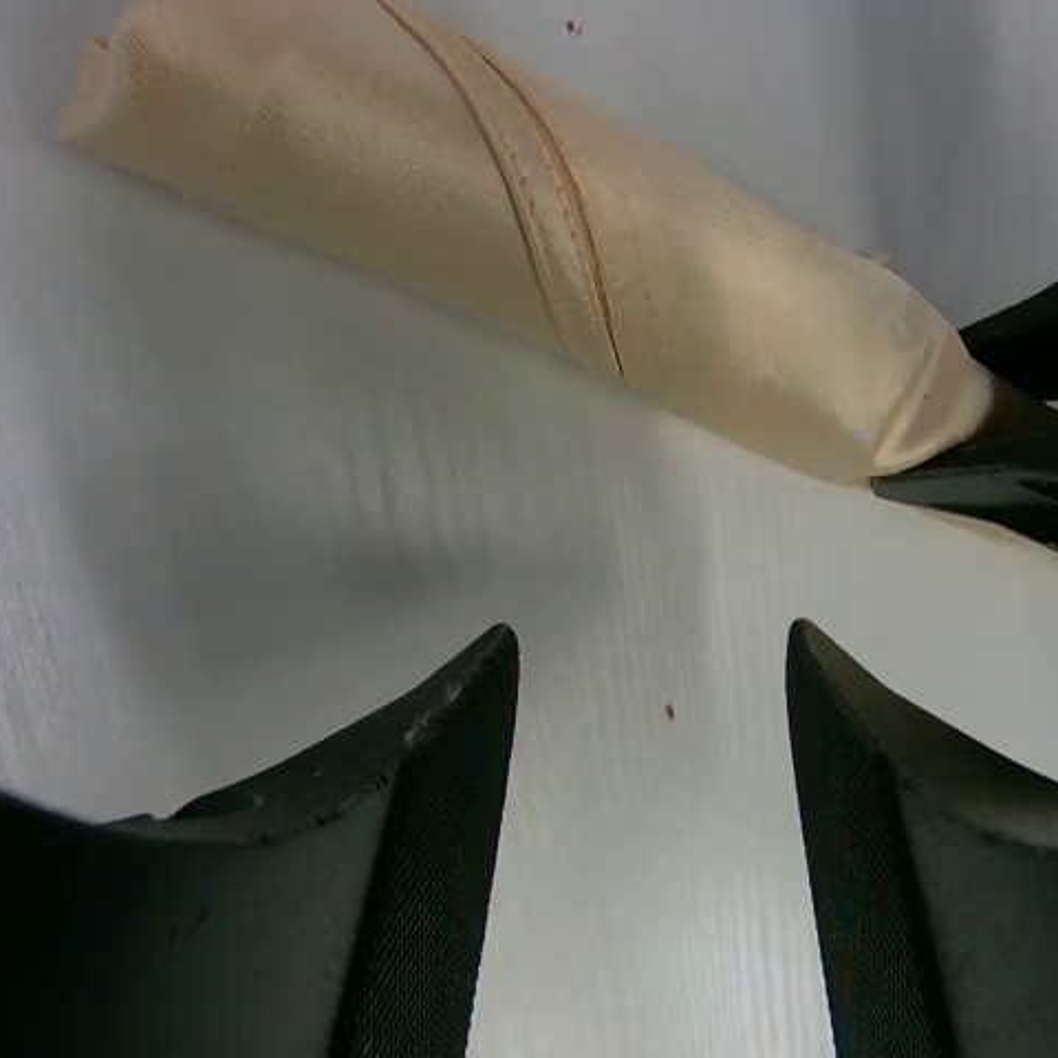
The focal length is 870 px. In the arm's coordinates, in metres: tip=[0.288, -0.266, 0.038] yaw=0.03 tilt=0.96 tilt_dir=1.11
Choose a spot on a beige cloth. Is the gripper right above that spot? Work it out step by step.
Beige cloth: pixel (349, 126)
Going straight down, the gripper lands at: (563, 617)
Error right in the image ≈ -0.046 m
Error up in the image ≈ 0.080 m
Image right, in the arm's axes = (cos(yaw), sin(yaw)) = (cos(0.03), sin(0.03)) = (1.000, 0.030)
Image up, in the arm's axes = (-sin(yaw), cos(yaw)) = (-0.030, 1.000)
Move = error right * image right + error up * image up = -0.046 * (1.000, 0.030) + 0.080 * (-0.030, 1.000) = (-0.048, 0.079) m
New position = tip + move = (0.288, -0.266) + (-0.048, 0.079) = (0.240, -0.187) m
Length of the move = sqrt((-0.048)^2 + 0.079^2) = 0.092 m
Lined up (within 0.02 m)? 0.092 >= 0.02, so no
